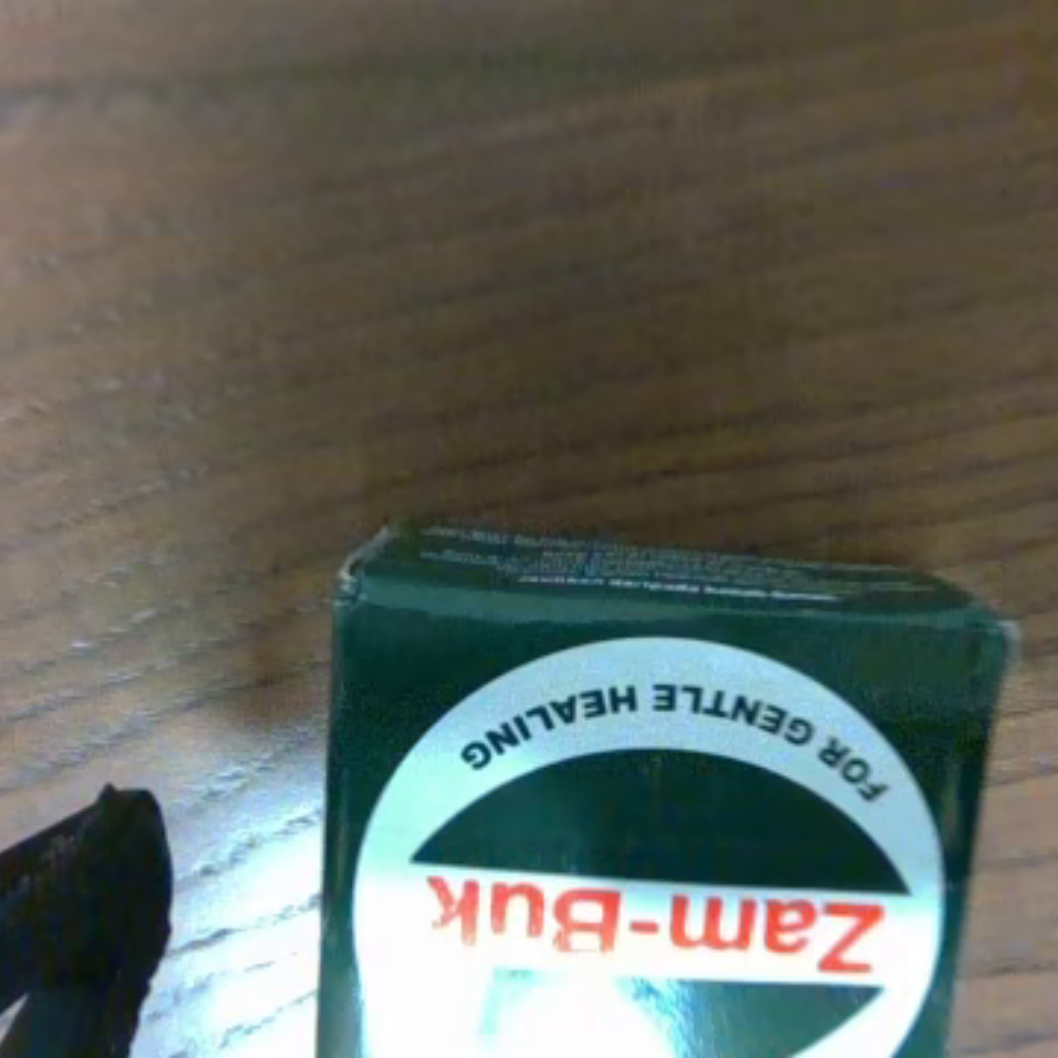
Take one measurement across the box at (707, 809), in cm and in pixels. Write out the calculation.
True size ≈ 6.0 cm
Endpoints: (329, 789), (974, 824)
Apparent size = √((974 − 329)² + (824 − 789)²) = 646 px
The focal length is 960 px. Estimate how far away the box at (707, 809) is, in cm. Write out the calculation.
Distance from the camera = focal length × true size ÷ apparent size = 960 × 6.0 ÷ 646 = 8.9 cm
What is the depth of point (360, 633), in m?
0.09
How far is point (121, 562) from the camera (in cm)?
11.0
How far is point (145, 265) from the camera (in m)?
0.10
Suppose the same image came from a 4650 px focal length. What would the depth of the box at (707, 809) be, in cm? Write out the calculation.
Distance from the camera = focal length × true size ÷ apparent size = 4650 × 6.0 ÷ 646 = 43.2 cm
